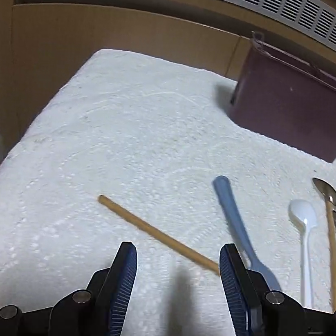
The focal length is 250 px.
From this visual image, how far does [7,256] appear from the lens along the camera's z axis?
0.443 feet

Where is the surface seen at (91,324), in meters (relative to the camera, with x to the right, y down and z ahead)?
(-0.025, 0.049, 0.065)

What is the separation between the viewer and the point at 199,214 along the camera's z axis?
20.0 cm

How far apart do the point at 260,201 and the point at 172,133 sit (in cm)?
11.7

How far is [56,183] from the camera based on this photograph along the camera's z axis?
0.19 meters

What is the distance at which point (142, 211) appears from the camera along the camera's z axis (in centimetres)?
19.0

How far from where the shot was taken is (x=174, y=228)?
7.29 inches

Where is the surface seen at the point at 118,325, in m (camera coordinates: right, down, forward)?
(-0.018, 0.055, 0.075)

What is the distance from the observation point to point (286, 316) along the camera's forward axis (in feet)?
0.20

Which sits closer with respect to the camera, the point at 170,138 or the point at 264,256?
the point at 264,256

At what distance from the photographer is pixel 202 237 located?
185mm

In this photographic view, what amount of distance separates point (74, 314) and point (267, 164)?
0.26 m

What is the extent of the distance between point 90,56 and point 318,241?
47.1 centimetres

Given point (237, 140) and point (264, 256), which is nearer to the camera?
point (264, 256)

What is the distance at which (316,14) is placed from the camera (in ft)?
1.12

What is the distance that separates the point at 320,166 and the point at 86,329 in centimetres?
34.6

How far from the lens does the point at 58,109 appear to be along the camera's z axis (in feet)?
0.85

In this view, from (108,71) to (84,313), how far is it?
34.9 centimetres

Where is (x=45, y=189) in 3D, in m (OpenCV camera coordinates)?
(-0.097, 0.016, 0.182)

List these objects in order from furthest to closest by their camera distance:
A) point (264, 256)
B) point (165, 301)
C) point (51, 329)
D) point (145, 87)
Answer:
point (145, 87) > point (264, 256) > point (165, 301) > point (51, 329)

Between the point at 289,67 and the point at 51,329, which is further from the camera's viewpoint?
the point at 289,67

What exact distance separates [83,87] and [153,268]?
24.7 cm

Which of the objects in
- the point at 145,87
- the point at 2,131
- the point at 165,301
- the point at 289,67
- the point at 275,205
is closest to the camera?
the point at 165,301
